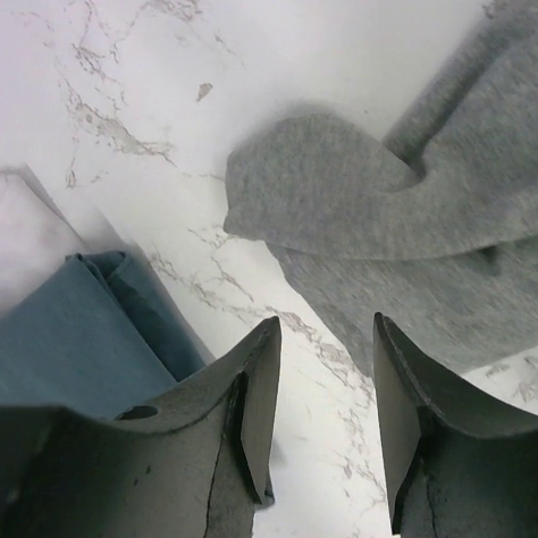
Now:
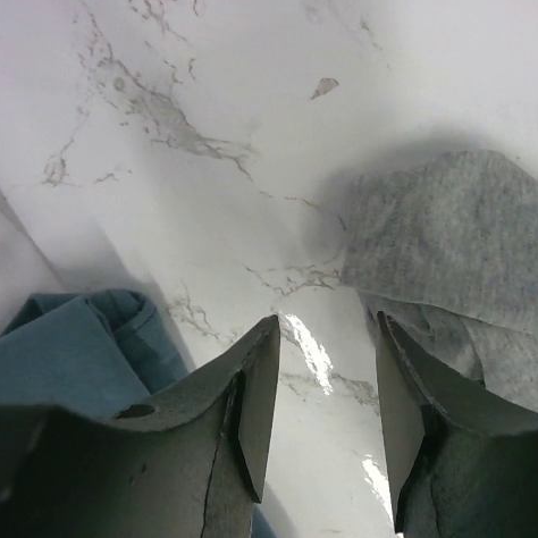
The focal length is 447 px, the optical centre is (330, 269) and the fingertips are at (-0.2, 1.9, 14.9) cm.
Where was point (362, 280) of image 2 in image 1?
[233, 228]
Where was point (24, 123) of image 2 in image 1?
[50, 152]
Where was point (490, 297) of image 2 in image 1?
[297, 230]
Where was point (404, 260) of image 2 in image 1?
[252, 209]
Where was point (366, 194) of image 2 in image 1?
[232, 164]
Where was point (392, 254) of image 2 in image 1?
[246, 206]
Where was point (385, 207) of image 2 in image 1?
[241, 171]
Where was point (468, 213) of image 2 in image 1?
[295, 167]
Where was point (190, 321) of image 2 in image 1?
[163, 270]
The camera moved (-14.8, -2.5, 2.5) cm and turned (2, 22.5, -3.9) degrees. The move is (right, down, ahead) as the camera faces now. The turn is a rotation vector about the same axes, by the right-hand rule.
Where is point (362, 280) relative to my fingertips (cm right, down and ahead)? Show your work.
Match in image 1: (233, 228)
Lens distortion: small
Without the rotation = (233, 228) rotated by (-2, -22.5, 3.9) degrees = (24, 223)
Disparity in x = 24 - 362 = -338 px
Pixels from centre = 24 - 330 = -306 px
Depth = (focal length * move right - pixels from centre * move ahead) / disparity = (447 * (-14.8) - (-306) * 2.5) / (-338) = (-6615.6 - (-765)) / (-338) = -5850.6 / (-338) = 17.3 cm
Right of the camera = (x - centre x) * depth / focal length = (362 - 330) * 17.3 / 447 = 1.2 cm
Down from the camera = (y - centre y) * depth / focal length = (280 - 269) * 17.3 / 447 = 0.4 cm
Offset = (right, down, depth) - fingertips = (1.2, 0.4, 17.3) - (-0.2, 1.9, 14.9) = (1.4, -1.5, 2.4) cm
Between the fingers? no
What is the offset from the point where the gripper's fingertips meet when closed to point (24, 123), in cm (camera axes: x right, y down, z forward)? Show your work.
Match in image 1: (50, 152)
Lens distortion: small
Without the rotation = (50, 152) rotated by (-2, -22.5, 3.9) degrees = (-276, 86)
Disparity in x = -276 - 24 = -300 px
Pixels from centre = -276 - 330 = -606 px
Depth = (focal length * move right - pixels from centre * move ahead) / disparity = (447 * (-14.8) - (-606) * 2.5) / (-300) = (-6615.6 - (-1515)) / (-300) = -5100.6 / (-300) = 17.0 cm
Right of the camera ~ -11.8 cm
Down from the camera ~ -5.7 cm
Offset = (right, down, depth) - fingertips = (-11.8, -5.7, 17.0) - (-0.2, 1.9, 14.9) = (-11.6, -7.6, 2.1) cm
Between the fingers? no
